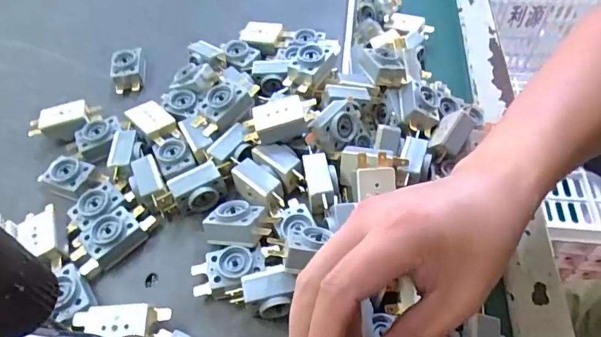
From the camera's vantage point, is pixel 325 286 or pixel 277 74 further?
pixel 277 74

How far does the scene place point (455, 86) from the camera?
529mm

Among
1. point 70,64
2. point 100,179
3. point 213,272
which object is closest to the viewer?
point 213,272

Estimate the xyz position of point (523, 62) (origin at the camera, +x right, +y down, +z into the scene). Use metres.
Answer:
(0.495, -0.235, 0.993)

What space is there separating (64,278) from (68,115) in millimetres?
154

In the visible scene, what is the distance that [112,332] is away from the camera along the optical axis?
26.9 centimetres

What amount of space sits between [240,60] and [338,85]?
0.102 meters

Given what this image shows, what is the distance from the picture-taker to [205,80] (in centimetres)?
39.0

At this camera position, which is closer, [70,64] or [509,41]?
[70,64]

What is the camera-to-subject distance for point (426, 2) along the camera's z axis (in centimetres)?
67.1

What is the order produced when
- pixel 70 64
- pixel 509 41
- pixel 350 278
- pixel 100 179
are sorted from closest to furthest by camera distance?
pixel 350 278 < pixel 100 179 < pixel 70 64 < pixel 509 41

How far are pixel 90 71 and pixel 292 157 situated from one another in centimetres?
25.2

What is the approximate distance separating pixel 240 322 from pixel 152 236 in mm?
97

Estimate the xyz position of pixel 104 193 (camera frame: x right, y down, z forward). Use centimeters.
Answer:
(-14.7, 1.9, 33.5)

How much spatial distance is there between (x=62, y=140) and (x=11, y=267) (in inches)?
9.66

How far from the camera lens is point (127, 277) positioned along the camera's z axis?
12.51 inches

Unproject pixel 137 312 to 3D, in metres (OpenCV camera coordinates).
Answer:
(-0.100, 0.088, 0.274)

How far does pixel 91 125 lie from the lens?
0.374 m

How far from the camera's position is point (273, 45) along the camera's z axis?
424mm

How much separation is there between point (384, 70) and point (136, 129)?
0.212 m

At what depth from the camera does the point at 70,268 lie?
302 millimetres

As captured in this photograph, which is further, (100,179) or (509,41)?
(509,41)

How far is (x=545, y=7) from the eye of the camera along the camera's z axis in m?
0.900
